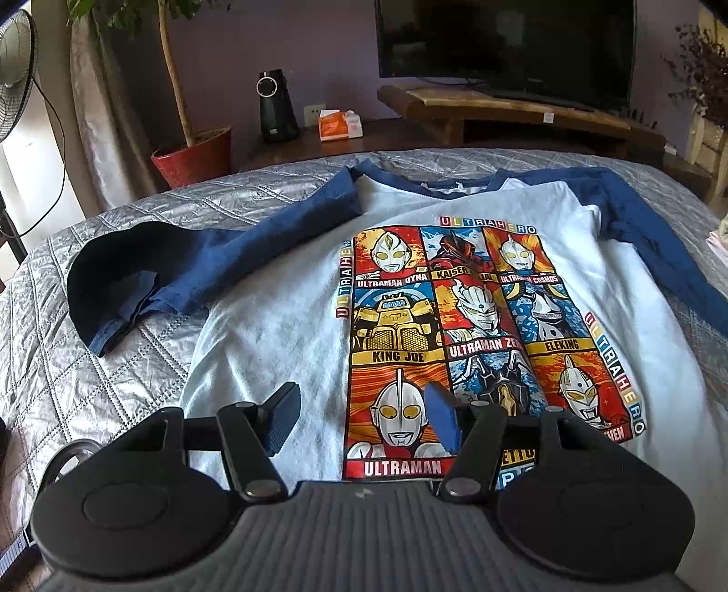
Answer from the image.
If I'm looking through this camera, how far away is the TV located at 505,41? No need to be exact.
Approximately 75cm.
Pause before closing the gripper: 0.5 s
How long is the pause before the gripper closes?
0.5 s
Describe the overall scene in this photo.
A long-sleeved shirt with a colourful Ultraman character print lies on a bed with a grey quilted cover, with a black gripper in the foreground. Behind the bed are a television, a wooden stand, a black cylindrical object and a potted plant against a purple wall. Part of a fan is visible at the left.
How far is it from the red plant pot located at 194,159 over to the TV located at 505,41? No need to be exact.
About 101cm, straight-line.
Relative to the camera, is the white shirt located at 272,318 nearer than the spot at pixel 247,107? Yes or no?
yes
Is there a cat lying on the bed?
No, there isn't a cat.
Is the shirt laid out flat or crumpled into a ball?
The shirt is laid out mostly flat with its front facing up.
